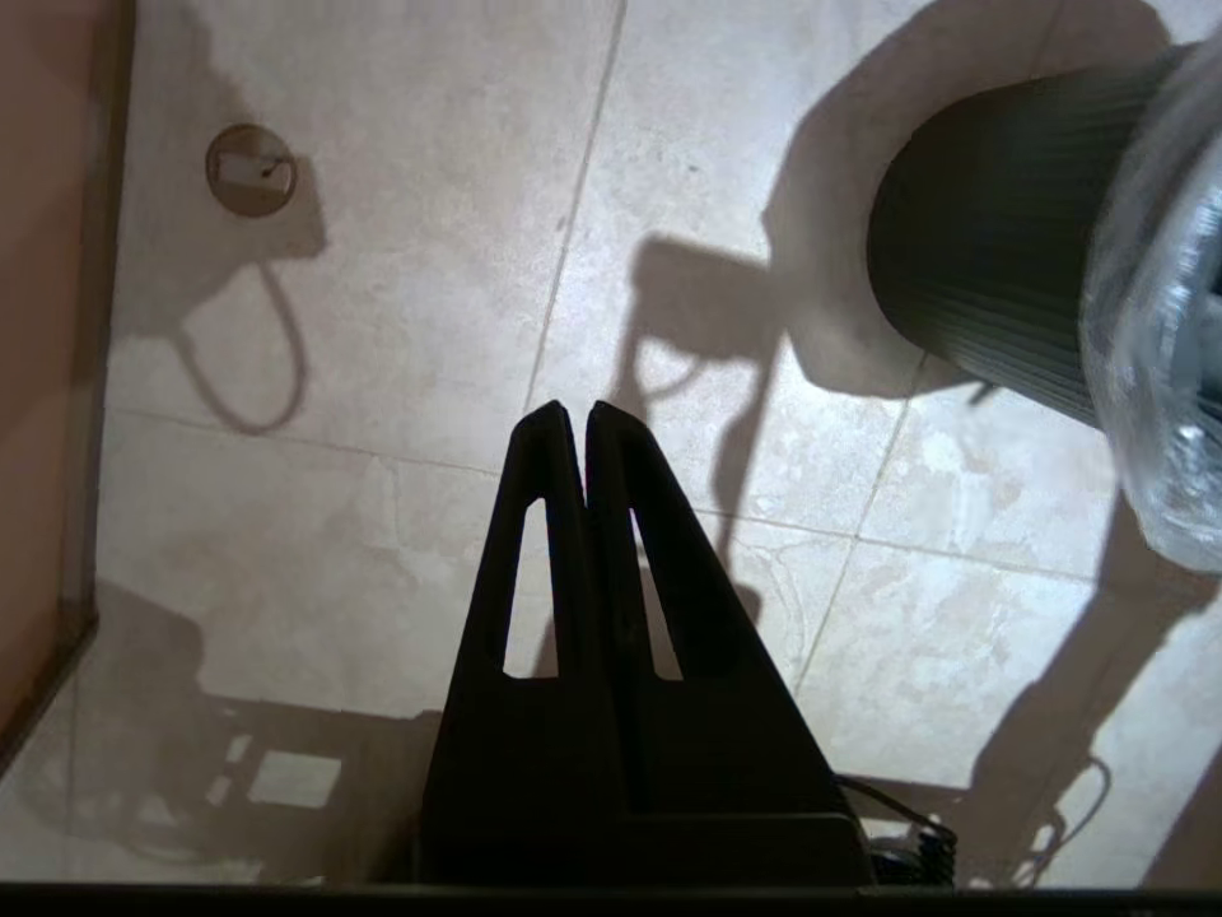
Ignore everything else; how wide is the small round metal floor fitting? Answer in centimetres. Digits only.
5.9
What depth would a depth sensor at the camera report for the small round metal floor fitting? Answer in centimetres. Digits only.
55.6
